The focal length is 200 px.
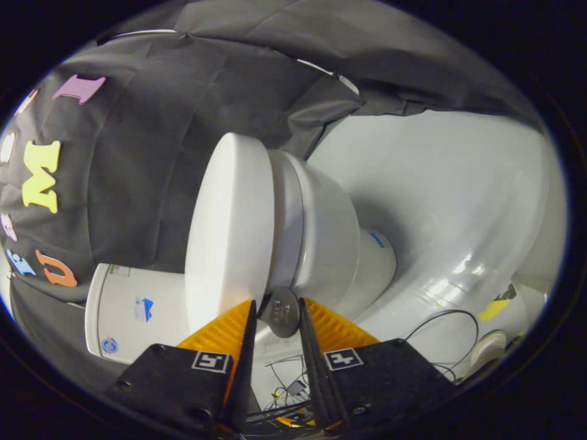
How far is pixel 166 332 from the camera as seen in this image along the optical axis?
31.7 cm

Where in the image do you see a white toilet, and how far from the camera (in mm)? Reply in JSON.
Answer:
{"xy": [309, 226], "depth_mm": 162}

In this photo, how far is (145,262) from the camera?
2.877ft

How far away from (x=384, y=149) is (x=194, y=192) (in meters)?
0.858

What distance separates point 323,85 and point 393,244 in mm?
801

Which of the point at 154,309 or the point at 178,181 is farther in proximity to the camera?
the point at 178,181

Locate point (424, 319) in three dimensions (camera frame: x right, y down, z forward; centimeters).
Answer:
(32.5, 27.2, 33.3)

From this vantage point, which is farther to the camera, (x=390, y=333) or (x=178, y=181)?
(x=178, y=181)

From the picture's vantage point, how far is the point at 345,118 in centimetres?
78.1

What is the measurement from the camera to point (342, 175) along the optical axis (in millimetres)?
730

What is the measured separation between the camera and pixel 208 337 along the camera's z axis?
3.17 inches

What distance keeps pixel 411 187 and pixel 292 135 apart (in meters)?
0.664

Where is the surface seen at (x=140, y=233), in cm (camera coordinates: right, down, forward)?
(-78.9, 7.6, 79.1)

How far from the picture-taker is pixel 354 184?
26.35 inches

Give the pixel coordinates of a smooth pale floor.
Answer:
[449, 201]

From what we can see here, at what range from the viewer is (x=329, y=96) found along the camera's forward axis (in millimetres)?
705

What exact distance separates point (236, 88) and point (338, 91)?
44.8 centimetres

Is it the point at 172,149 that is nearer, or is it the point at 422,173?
the point at 422,173

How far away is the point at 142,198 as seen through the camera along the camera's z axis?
0.727 meters
